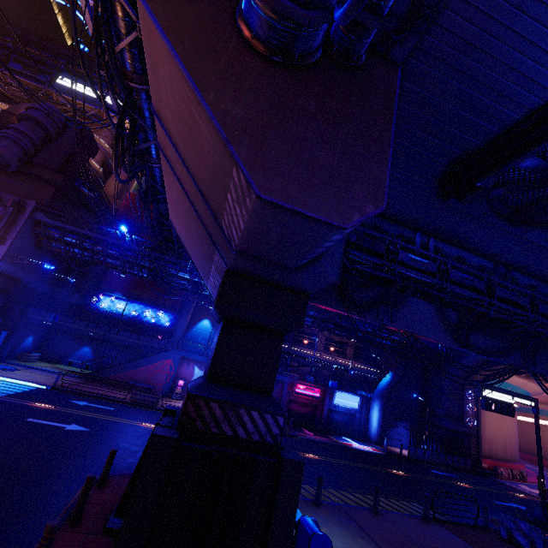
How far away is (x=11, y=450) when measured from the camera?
10.2 meters

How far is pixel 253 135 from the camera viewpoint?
16.2 feet

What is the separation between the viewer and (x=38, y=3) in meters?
70.3

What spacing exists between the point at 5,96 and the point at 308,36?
2845 inches

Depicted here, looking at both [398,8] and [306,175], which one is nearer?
[306,175]

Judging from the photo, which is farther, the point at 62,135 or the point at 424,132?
the point at 62,135

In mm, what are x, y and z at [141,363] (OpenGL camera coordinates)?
(-13587, -9190, -28141)

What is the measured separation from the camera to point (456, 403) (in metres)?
32.1

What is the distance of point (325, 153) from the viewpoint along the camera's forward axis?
17.4ft

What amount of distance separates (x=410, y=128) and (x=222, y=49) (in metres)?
6.25

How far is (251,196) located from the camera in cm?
502

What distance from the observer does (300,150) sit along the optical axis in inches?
203

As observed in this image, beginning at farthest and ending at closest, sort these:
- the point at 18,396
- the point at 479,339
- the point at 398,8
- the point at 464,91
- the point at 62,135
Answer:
1. the point at 62,135
2. the point at 18,396
3. the point at 479,339
4. the point at 464,91
5. the point at 398,8

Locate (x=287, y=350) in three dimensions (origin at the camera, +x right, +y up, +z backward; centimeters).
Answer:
(184, -1063, -3800)

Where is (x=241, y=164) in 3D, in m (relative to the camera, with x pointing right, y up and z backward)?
(-0.55, 1.87, -4.70)

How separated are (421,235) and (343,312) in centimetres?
536

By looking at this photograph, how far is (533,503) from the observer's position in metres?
22.2

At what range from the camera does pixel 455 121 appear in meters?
8.09

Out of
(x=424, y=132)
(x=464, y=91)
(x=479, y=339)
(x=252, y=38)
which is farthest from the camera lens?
(x=479, y=339)

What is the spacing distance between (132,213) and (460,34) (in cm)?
4816

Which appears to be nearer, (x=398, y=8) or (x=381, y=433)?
(x=398, y=8)

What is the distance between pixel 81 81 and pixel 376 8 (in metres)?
61.5

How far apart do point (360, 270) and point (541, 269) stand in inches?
370
